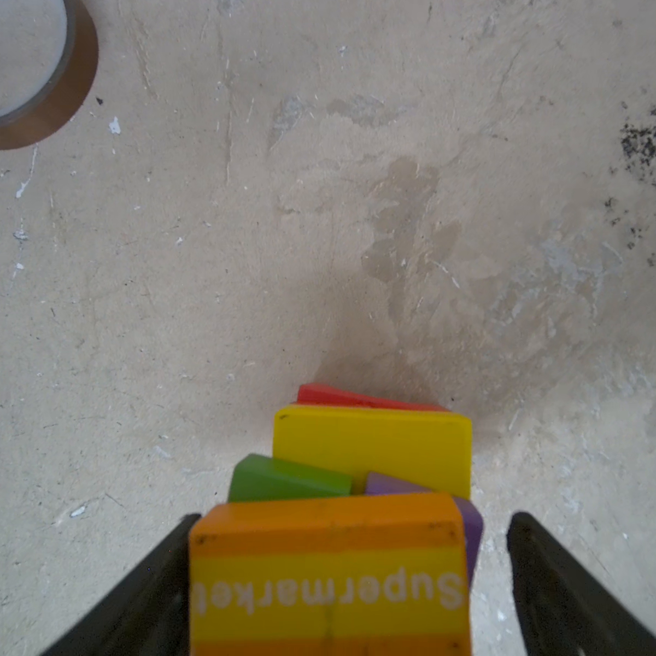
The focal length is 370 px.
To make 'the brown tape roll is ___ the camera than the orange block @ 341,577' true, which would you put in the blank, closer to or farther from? Farther from.
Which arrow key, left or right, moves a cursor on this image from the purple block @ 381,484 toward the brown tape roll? Left.
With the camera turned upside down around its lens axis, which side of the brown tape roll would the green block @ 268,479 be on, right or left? Left.
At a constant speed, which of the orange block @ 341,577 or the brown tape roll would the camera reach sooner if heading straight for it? The orange block.
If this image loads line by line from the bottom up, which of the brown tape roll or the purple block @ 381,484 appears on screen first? The purple block.
